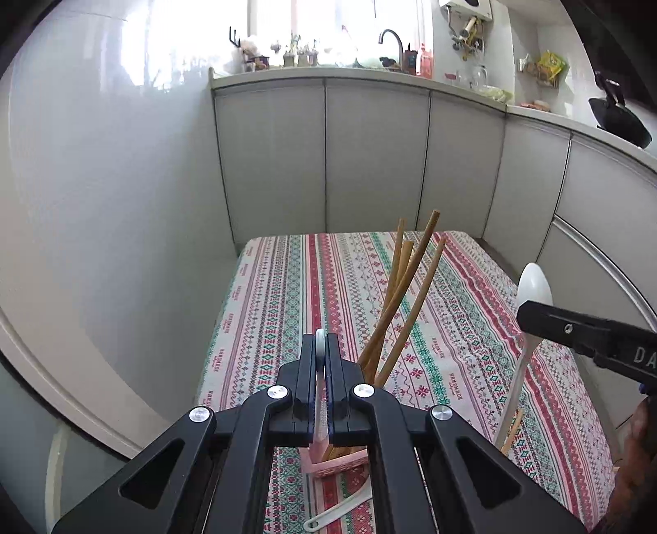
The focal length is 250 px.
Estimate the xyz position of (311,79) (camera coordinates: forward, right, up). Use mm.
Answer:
(670, -35, 683)

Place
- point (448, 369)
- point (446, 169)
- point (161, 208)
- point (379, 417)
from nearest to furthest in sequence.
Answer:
1. point (379, 417)
2. point (448, 369)
3. point (161, 208)
4. point (446, 169)

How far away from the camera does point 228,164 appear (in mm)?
845

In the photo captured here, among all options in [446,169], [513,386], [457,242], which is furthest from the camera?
[446,169]

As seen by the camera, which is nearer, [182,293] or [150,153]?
[150,153]

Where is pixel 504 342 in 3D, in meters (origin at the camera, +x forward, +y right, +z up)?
(0.314, 0.290, -0.104)

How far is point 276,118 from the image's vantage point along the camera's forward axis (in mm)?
754

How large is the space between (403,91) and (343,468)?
104.1 cm

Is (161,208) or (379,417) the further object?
(161,208)

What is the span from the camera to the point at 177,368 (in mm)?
501

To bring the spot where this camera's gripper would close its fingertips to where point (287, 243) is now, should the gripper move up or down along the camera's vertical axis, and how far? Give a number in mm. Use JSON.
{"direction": "up", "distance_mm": 111}

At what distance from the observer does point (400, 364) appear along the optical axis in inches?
12.23

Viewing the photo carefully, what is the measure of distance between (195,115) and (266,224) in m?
0.533

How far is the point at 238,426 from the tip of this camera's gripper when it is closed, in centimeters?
7.5

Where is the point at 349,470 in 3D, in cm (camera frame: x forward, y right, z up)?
(20.1, 2.9, -19.8)

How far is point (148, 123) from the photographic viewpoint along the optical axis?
0.359 m

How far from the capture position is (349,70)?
0.645 metres

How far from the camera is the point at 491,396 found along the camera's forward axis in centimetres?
25.2

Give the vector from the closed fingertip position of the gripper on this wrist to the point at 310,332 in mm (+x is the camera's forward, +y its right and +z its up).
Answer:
(233, -16, -45)

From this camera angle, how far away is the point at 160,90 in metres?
0.364

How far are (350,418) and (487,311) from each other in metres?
0.429

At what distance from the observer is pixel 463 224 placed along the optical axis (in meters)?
1.053

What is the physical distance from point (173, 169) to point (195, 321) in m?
0.414

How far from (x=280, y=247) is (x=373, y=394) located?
50.0 cm

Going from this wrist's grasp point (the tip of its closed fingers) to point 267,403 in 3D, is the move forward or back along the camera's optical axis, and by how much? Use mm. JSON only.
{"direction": "back", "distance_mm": 58}

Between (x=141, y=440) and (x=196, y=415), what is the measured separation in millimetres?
251

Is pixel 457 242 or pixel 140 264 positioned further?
pixel 457 242
